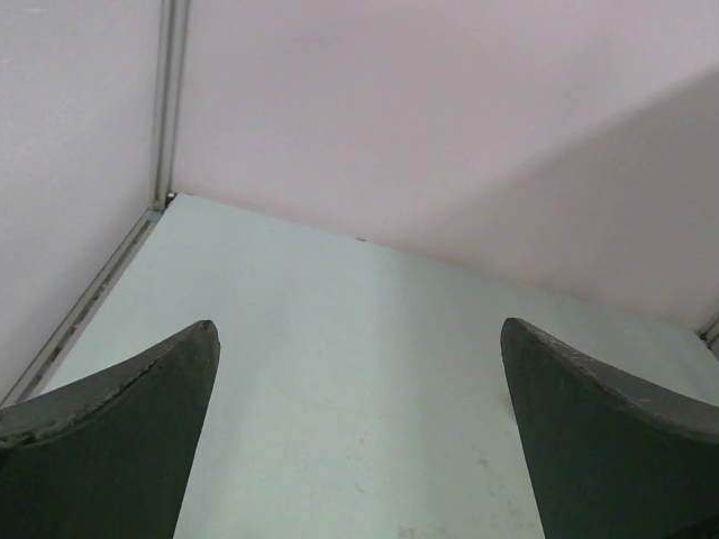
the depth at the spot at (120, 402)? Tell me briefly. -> The z-distance from the camera to the spot at (120, 402) is 8.9 cm.
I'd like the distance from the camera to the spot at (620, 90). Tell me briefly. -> In this image, the depth of the spot at (620, 90) is roughly 76.1 cm.
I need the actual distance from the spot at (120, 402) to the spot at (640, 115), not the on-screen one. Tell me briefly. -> The straight-line distance between the spot at (120, 402) and the spot at (640, 115) is 90.7 cm.
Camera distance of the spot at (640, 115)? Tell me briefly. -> In this image, the depth of the spot at (640, 115) is roughly 78.5 cm.
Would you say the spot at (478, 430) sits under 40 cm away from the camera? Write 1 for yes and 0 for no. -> 0
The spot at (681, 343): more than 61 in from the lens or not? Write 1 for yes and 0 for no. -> 0
